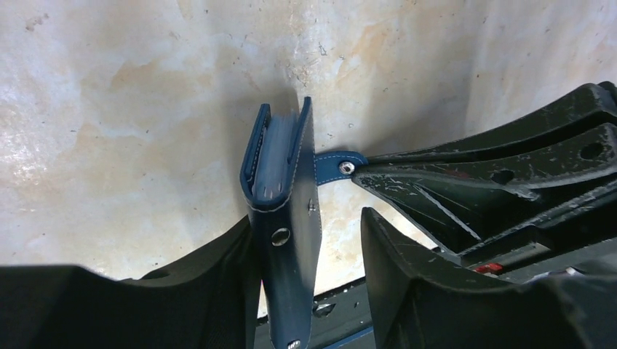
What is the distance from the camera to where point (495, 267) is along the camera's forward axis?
0.170 meters

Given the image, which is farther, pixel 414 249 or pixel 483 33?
pixel 483 33

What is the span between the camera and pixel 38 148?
0.422 feet

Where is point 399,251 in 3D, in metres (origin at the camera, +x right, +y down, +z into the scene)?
(0.025, 0.022, 0.092)

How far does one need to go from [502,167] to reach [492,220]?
0.037 metres

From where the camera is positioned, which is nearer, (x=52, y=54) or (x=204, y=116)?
(x=52, y=54)

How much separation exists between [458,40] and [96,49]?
18.7cm

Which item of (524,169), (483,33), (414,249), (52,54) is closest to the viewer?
(414,249)

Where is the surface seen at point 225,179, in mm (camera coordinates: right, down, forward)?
(-47, 2, 168)

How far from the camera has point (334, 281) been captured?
24.4 centimetres

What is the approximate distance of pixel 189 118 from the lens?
5.79 inches

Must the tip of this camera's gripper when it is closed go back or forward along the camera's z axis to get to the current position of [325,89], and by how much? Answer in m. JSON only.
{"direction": "forward", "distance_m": 0.019}

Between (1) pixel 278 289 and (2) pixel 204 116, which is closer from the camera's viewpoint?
(1) pixel 278 289

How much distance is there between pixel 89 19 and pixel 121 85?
0.025 m

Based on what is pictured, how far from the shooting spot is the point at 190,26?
0.131 metres

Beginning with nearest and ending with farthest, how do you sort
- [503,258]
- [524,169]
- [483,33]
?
1. [524,169]
2. [503,258]
3. [483,33]

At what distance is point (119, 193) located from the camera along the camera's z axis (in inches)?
5.89

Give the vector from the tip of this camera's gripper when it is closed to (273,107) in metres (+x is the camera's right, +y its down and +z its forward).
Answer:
(-0.021, -0.054, 0.012)

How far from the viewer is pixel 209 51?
0.138m

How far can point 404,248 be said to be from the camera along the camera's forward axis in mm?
94

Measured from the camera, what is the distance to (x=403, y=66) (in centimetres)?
18.1

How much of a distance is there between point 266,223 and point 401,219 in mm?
165

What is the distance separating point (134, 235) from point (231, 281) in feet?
0.349

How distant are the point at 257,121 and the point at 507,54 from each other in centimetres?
18.1

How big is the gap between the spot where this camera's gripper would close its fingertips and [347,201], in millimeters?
66

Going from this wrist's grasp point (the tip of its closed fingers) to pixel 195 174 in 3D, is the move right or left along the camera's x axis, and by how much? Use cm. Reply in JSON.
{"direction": "left", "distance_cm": 6.1}

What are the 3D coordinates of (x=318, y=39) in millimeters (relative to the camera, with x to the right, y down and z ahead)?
(2, -67, 154)
